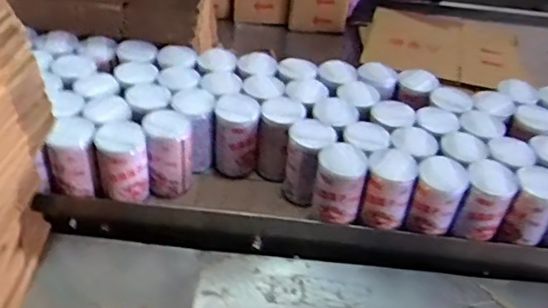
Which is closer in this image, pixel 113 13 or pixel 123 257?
pixel 123 257

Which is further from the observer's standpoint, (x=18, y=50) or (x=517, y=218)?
(x=517, y=218)

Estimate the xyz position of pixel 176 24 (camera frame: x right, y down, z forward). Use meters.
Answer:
(-0.158, -0.210, 0.935)

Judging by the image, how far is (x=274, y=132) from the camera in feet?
2.704

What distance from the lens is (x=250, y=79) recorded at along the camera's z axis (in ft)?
2.890

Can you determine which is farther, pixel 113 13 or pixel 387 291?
pixel 113 13

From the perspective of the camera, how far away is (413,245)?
0.786 meters

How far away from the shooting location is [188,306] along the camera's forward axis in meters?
0.728

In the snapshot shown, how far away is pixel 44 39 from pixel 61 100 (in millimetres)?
167

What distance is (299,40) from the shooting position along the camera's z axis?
49.65 inches

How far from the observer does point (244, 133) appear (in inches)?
31.92

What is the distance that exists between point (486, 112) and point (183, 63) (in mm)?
456

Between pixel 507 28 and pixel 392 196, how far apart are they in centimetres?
70.7

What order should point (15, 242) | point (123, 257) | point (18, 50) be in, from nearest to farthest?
point (18, 50) < point (15, 242) < point (123, 257)

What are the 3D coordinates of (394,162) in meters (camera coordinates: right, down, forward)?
(0.154, 0.011, 0.739)

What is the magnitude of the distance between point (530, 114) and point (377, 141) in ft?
0.751

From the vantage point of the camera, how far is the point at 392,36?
1.219 m

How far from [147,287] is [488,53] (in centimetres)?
76.9

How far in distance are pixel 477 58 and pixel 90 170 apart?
2.441 feet

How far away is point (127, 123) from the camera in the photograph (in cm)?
77.4

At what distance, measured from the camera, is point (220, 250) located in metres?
0.809

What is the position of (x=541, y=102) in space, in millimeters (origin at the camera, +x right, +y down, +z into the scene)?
(386, -74, 833)

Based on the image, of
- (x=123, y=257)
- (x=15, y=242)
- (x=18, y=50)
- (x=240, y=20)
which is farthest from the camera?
(x=240, y=20)
